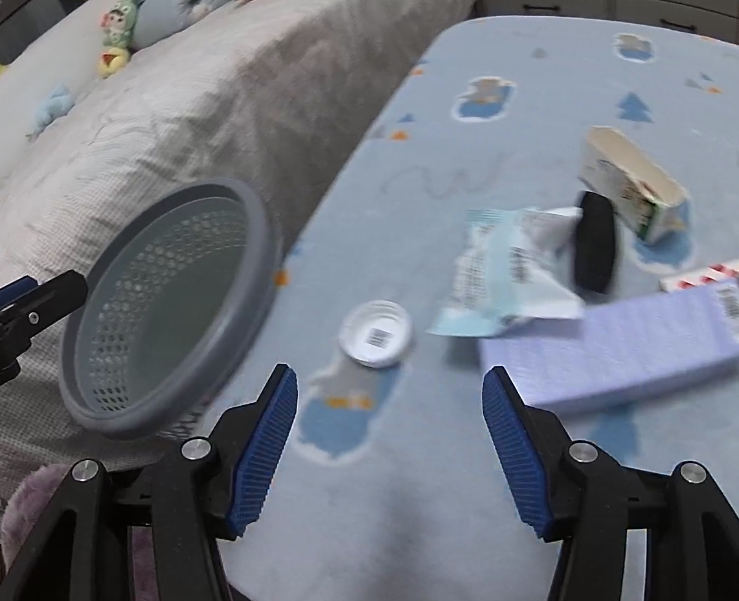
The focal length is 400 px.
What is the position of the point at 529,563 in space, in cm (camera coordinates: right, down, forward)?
(7.2, 12.4, 14.5)

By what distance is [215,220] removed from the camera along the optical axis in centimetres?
40.0

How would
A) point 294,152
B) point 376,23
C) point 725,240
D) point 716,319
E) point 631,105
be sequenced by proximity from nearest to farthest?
1. point 716,319
2. point 725,240
3. point 631,105
4. point 294,152
5. point 376,23

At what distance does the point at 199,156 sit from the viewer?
497mm

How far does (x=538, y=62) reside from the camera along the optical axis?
1.146ft

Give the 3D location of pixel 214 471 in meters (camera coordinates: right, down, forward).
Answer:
(-0.033, 0.036, 0.074)

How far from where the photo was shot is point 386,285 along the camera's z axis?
25.6 cm

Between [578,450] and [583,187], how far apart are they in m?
0.232

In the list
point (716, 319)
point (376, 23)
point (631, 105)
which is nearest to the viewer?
point (716, 319)

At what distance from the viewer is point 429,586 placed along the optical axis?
0.504 feet

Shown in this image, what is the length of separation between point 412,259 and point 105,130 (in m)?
0.616

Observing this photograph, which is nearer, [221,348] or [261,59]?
[221,348]

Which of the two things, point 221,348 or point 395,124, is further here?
point 395,124

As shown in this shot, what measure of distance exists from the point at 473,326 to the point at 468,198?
0.126 metres

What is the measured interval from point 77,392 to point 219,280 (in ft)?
0.757

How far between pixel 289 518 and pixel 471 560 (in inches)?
3.88

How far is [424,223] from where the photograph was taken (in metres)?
0.275

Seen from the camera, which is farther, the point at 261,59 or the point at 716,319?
the point at 261,59

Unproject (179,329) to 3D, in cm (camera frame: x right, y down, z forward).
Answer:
(-24.4, 4.0, 46.9)

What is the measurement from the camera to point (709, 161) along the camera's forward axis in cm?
21.6

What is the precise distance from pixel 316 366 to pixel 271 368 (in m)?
0.032

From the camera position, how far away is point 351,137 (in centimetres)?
74.3

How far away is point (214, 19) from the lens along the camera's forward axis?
0.901 m
